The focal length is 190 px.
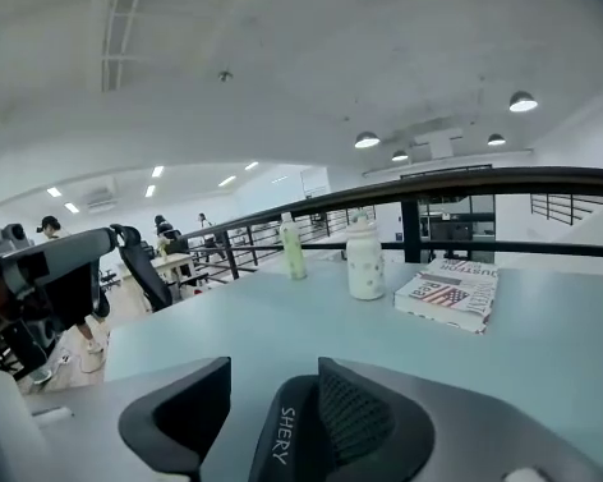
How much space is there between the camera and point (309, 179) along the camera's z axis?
575.9 centimetres

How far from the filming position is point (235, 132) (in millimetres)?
3226

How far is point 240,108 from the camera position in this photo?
3157 millimetres

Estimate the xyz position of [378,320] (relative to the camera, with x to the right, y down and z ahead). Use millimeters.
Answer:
(148, 145, 338)

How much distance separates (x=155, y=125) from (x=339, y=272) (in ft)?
10.92

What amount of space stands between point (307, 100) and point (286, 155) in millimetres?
1300

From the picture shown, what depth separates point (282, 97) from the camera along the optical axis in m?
3.59

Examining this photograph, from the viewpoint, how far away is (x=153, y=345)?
32.6 cm

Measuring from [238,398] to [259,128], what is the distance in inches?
166.61

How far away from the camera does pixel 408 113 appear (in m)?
4.54

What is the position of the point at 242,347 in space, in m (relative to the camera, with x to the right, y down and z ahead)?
(-0.107, 0.196, 0.314)

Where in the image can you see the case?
(288, 467)

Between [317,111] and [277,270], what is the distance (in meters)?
4.80

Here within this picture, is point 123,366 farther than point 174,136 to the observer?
No

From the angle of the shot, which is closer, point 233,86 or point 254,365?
point 254,365

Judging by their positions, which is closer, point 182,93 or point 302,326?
point 302,326

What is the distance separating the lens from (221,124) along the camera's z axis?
2995 millimetres

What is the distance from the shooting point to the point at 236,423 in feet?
0.53
